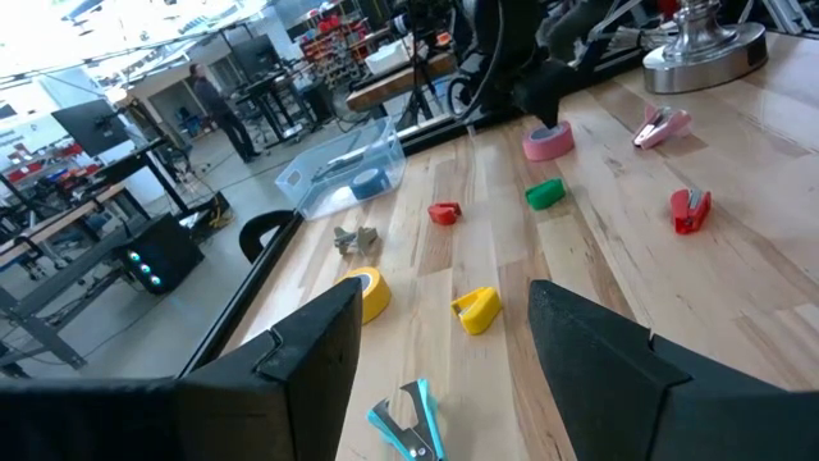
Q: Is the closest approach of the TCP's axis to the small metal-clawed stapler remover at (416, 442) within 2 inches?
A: No.
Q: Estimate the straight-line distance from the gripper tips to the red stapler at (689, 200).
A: 11.9 inches.
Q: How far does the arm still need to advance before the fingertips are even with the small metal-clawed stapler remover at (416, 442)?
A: 3.8 inches.
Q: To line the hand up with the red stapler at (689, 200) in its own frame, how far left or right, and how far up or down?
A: 8.2 inches right, then 1.2 inches down.
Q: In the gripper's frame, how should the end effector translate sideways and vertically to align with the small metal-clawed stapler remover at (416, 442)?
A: 0.3 inches left, then 5.9 inches down.
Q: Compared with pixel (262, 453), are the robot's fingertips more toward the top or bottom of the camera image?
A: Top.
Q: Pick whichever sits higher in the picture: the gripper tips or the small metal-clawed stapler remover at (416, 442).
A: The gripper tips.
